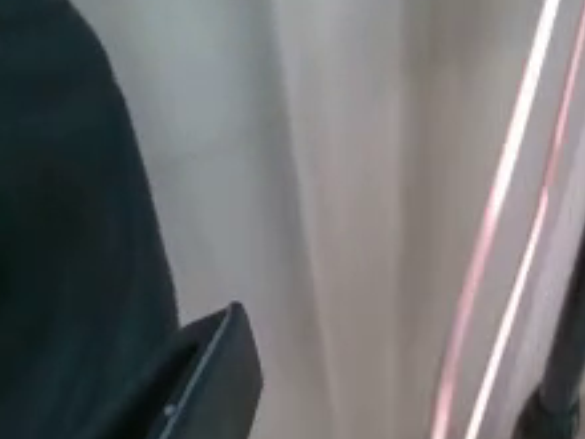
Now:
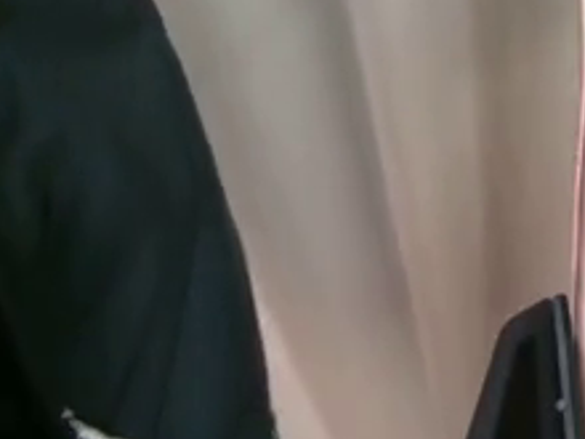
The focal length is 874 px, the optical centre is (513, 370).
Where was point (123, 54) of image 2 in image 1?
[58, 109]
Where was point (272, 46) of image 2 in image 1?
[203, 69]
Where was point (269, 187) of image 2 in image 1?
[187, 204]
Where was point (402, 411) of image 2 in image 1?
[303, 417]
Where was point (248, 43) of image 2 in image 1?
[178, 65]
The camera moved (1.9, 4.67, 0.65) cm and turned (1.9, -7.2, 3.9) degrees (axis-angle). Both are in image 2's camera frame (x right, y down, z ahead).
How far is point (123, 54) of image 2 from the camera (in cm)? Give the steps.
Match in image 1: (58, 109)
Lens distortion: small
With the camera's turn undone = (58, 109) rotated by (-1.9, 7.2, -3.9) degrees = (178, 180)
Disparity in y = 180 - 54 = 126 px
Pixels from centre = 180 - 370 = -190 px
Depth = (focal length · move down - pixels from centre · move ahead) / disparity = (874 · 4.67 - (-190) · 0.65) / 126 = (4081.58 - (-123.5)) / 126 = 4205.08 / 126 = 33.4 cm
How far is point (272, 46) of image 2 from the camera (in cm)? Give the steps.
Match in image 1: (203, 69)
Lens distortion: small
With the camera's turn undone = (203, 69) rotated by (-1.9, 7.2, -3.9) degrees = (307, 128)
Disparity in y = 128 - 46 = 82 px
Pixels from centre = 128 - 370 = -242 px
Depth = (focal length · move down - pixels from centre · move ahead) / disparity = (874 · 4.67 - (-242) · 0.65) / 82 = (4081.58 - (-157.3)) / 82 = 4238.88 / 82 = 51.7 cm
